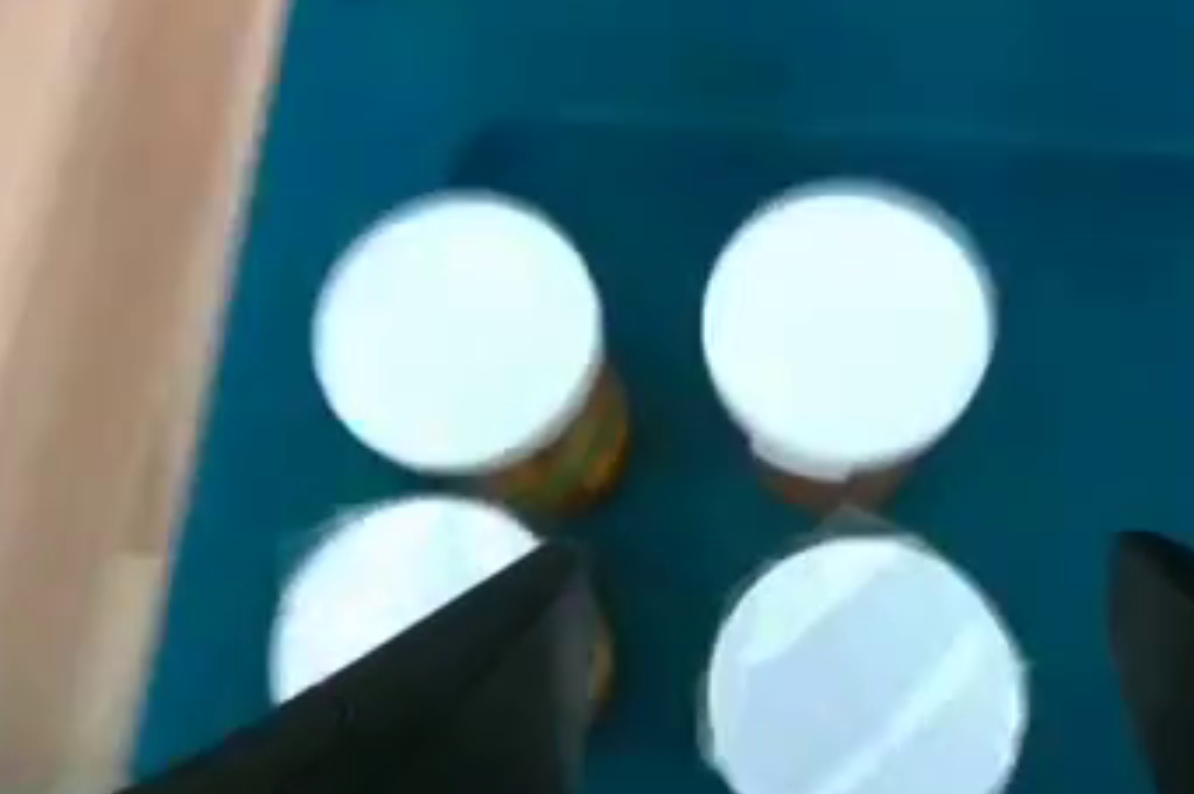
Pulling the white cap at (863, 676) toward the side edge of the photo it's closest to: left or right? right
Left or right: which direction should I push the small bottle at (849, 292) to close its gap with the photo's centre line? left
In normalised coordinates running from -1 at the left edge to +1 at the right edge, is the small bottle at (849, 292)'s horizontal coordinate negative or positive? positive
